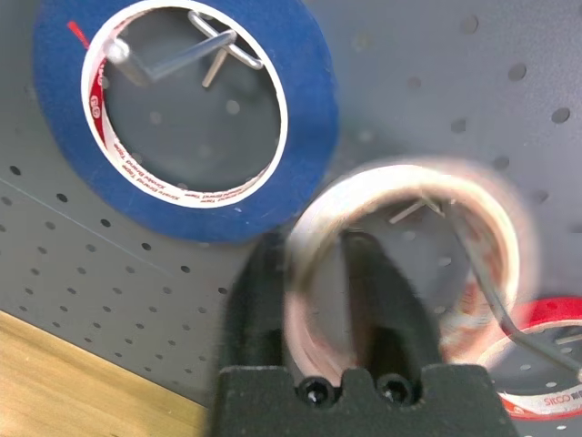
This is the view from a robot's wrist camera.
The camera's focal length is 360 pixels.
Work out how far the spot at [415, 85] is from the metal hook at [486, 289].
0.093 m.
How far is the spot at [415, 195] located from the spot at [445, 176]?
0.013 m.
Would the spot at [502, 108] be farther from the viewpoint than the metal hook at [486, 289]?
No.
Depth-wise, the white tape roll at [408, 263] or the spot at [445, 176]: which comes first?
The spot at [445, 176].
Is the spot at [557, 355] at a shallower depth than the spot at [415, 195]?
No.
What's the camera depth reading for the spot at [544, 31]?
0.118 m.
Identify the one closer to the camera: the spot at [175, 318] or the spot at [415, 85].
The spot at [415, 85].
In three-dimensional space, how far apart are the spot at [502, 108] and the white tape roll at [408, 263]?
0.080 m.
